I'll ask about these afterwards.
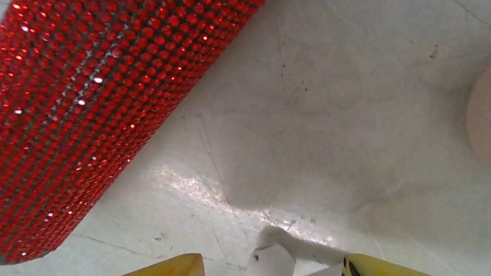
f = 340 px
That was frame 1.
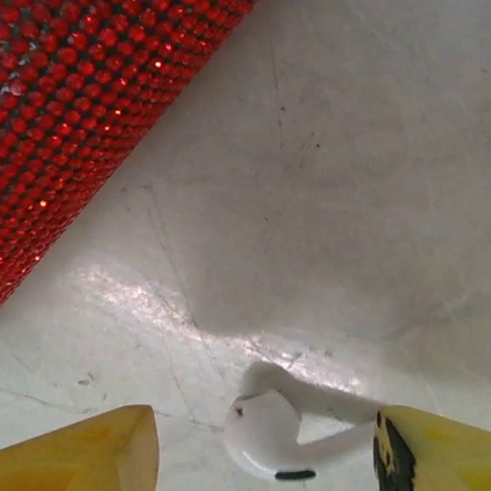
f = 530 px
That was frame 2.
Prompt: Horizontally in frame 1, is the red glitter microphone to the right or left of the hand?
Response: Left.

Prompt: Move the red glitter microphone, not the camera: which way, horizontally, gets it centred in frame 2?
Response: Right.

